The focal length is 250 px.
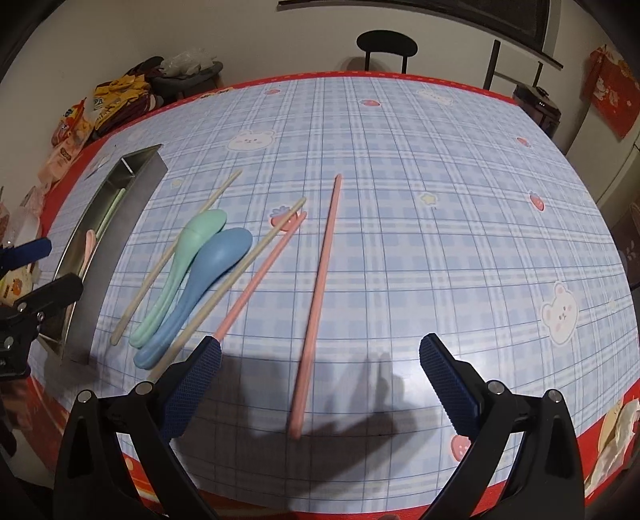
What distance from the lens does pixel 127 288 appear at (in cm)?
19.3

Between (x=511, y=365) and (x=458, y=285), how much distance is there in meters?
0.080

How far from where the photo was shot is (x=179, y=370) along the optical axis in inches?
2.98

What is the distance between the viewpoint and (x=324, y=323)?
167 mm

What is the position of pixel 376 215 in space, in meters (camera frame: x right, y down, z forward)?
(0.050, -0.043, 0.206)

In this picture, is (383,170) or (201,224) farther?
(383,170)

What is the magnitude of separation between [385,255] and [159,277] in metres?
0.203

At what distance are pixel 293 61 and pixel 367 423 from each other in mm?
1312

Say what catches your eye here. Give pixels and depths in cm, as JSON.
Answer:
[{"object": "steel utensil tray", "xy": [120, 209], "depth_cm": 20.1}, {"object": "blue spoon", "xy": [216, 264], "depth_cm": 17.7}, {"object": "green spoon", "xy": [191, 248], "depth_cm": 18.7}]

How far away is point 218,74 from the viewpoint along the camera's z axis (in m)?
0.825

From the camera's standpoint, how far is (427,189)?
0.217 metres

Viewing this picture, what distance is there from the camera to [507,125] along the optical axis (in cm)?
28.5

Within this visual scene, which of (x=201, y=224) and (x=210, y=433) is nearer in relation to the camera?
(x=210, y=433)

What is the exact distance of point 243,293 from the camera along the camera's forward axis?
0.177 m

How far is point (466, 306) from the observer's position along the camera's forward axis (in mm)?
161

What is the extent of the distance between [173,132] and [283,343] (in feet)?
1.356

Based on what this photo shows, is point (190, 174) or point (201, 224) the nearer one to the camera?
point (201, 224)

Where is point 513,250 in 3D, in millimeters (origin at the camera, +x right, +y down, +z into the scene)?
(183, -15, 178)
